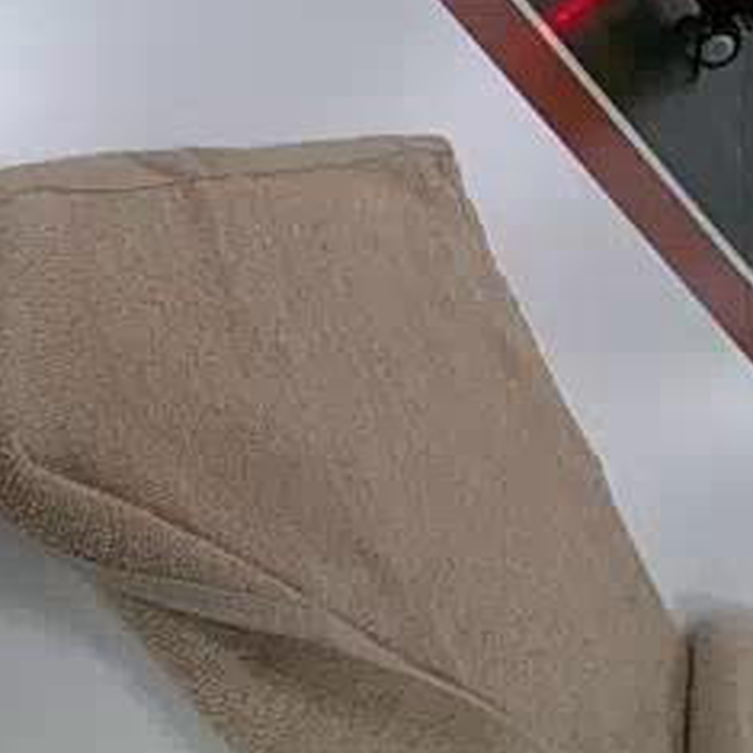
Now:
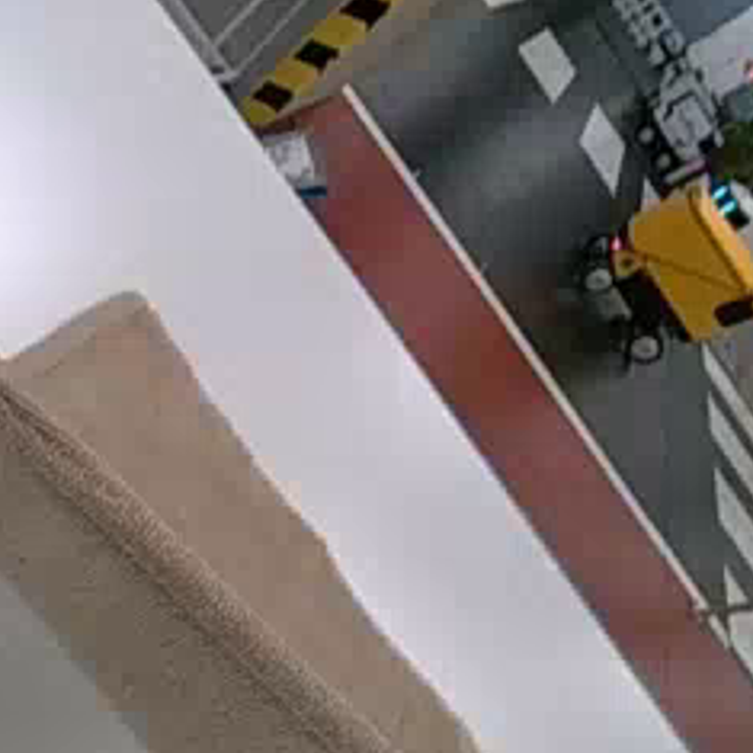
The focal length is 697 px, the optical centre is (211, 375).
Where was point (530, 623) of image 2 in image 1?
[686, 384]
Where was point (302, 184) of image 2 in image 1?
out of view
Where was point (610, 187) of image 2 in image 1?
out of view
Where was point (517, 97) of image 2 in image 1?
out of view
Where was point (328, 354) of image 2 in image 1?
[403, 84]
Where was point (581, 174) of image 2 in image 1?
out of view
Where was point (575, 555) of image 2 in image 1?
hidden
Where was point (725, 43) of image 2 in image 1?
out of view
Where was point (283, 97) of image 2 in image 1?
out of view
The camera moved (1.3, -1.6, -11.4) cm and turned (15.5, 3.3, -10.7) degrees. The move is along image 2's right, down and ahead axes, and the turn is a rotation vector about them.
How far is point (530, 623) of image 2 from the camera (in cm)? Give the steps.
In image 1: (686, 384)
Lens distortion: small
Corrected for the turn = (686, 384) rotated by (-15.5, -3.3, 10.7) degrees = (627, 661)
Parallax in x = 627 - 530 = 97 px
Pixels from centre = 627 - 211 = 416 px
Depth = (focal length · move right - pixels from centre · move ahead) / parallax = (697 · 1.3 - 416 · (-11.4)) / 97 = (906.1 - (-4742.4)) / 97 = 5648.5 / 97 = 58.2 cm
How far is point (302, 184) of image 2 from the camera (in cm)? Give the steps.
In image 1: out of view, so can't triangulate
Depth ≈ 213.9 cm
